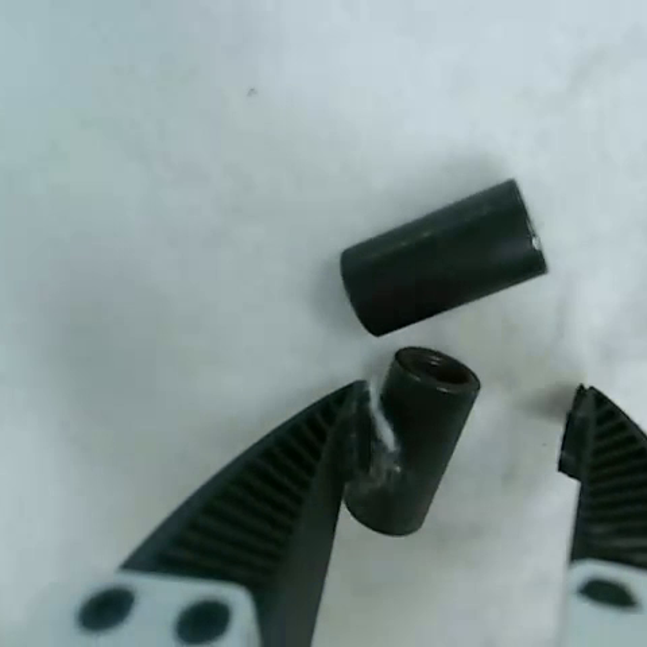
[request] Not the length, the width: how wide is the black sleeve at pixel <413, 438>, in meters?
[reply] Around 0.018 m across.
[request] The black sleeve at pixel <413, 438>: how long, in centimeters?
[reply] I'd guess 4.2 cm.
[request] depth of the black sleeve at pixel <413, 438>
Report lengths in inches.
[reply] About 5.0 in from the camera.
